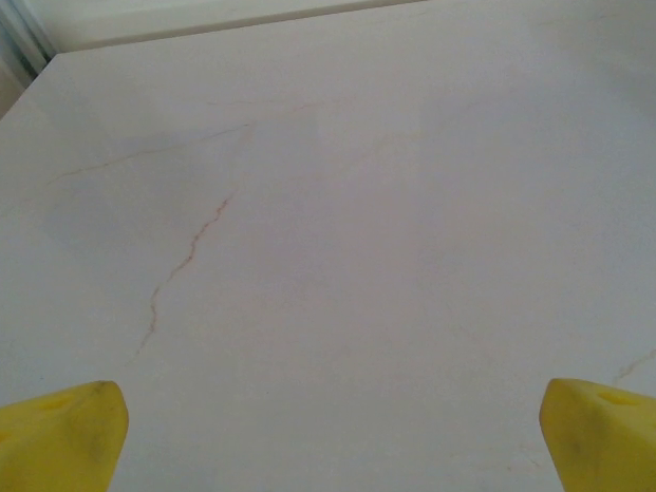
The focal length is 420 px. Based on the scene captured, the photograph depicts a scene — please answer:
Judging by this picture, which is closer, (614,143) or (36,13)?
(614,143)

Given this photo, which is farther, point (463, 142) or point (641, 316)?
point (463, 142)

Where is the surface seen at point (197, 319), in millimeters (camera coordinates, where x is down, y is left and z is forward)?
(34, 60, 189)

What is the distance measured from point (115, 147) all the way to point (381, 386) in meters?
0.243

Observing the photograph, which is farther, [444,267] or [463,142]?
[463,142]

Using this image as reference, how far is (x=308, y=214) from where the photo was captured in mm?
219

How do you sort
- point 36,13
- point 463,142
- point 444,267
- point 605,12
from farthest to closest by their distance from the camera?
point 36,13 → point 605,12 → point 463,142 → point 444,267

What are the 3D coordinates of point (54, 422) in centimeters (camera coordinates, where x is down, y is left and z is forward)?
(3.1, 4.8, 7.2)

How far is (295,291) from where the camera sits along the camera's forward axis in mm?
191

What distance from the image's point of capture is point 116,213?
241mm

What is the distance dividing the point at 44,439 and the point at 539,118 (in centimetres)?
26.9

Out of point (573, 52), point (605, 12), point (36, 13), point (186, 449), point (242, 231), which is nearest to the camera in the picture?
point (186, 449)

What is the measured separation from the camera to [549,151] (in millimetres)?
227

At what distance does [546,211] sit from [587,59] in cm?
14.7

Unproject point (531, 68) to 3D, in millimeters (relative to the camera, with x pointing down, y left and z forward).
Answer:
(-119, -137, 278)

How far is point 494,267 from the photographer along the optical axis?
0.186 metres

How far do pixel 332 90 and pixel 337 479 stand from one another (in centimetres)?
24.2

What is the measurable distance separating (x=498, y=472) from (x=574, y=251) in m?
0.103

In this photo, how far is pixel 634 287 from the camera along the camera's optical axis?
0.171 m

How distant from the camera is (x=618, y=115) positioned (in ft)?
0.781

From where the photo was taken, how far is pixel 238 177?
0.808 ft

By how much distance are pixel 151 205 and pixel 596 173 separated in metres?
0.243

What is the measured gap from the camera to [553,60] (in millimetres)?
280
